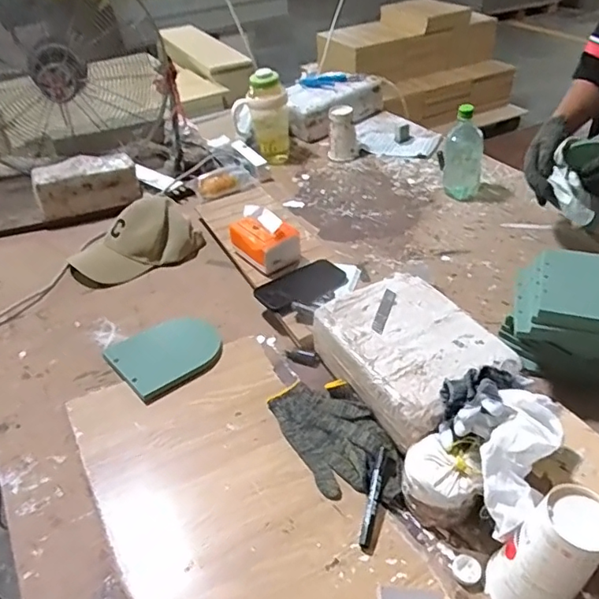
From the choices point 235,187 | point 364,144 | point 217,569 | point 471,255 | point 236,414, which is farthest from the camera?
point 364,144

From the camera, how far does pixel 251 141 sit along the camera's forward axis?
150.1cm

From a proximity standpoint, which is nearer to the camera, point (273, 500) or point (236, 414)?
point (273, 500)

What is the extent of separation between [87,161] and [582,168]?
1076 mm

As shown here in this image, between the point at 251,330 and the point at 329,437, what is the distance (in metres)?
0.291

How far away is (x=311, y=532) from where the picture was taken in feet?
2.161

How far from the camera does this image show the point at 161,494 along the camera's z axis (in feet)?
2.285

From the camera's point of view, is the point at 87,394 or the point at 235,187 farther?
the point at 235,187

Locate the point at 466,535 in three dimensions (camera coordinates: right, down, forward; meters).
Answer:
(0.205, 0.290, 0.658)

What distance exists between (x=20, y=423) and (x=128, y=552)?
0.293 m

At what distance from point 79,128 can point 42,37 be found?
283 millimetres

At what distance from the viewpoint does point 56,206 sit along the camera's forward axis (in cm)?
124.0

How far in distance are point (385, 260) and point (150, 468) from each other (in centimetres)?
62.5

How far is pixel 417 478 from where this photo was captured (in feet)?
2.071

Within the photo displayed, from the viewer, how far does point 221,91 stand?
7.558 feet

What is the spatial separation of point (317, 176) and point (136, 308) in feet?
2.099

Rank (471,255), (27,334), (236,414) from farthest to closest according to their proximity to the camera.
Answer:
(471,255)
(27,334)
(236,414)

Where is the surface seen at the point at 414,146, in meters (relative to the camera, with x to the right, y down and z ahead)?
(0.321, -0.424, 1.490)

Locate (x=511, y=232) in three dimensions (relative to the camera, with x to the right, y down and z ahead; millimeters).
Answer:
(456, -143, 1153)

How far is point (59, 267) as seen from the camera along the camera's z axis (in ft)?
3.686

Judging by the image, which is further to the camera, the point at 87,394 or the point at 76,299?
the point at 76,299

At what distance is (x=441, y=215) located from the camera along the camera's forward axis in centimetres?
122.8

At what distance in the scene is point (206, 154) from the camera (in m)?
1.419
